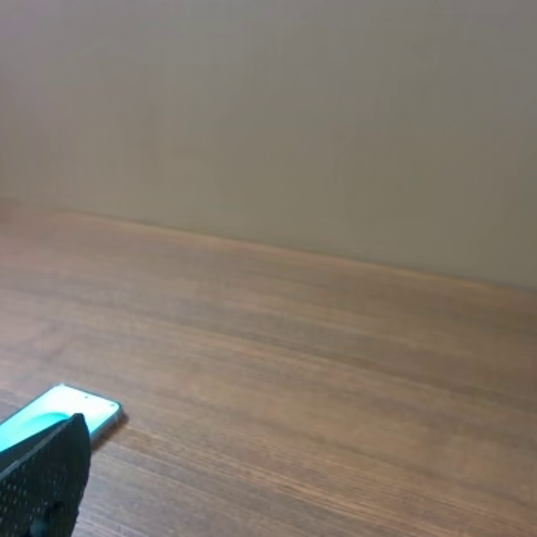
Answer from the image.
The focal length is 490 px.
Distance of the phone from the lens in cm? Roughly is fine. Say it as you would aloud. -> Thirty-seven centimetres.
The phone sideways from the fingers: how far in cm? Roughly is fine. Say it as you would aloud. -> Left by twenty centimetres.
